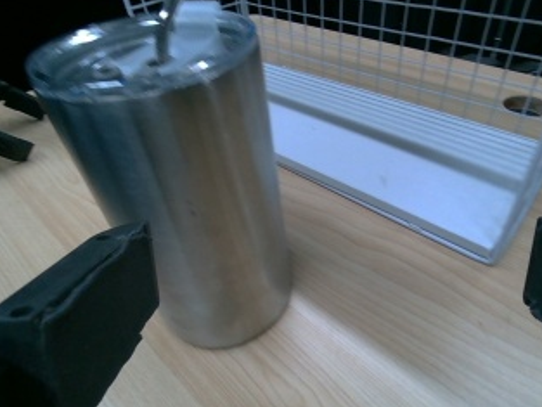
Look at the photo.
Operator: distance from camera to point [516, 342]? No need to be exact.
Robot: The camera is separated from point [516, 342] by 21 centimetres.
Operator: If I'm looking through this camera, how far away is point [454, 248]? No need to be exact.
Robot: The depth at point [454, 248] is 26 centimetres.
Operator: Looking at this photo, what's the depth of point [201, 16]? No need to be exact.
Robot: Along the camera's viewing axis, point [201, 16] is 18 centimetres out.
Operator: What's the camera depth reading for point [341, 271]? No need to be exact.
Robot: The depth at point [341, 271] is 26 centimetres.
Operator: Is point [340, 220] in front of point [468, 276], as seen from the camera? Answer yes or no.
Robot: no
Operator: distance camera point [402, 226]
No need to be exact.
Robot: Point [402, 226] has a depth from the camera of 28 centimetres.
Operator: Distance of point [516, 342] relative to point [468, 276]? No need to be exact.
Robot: From point [468, 276] to point [516, 342] it is 5 centimetres.
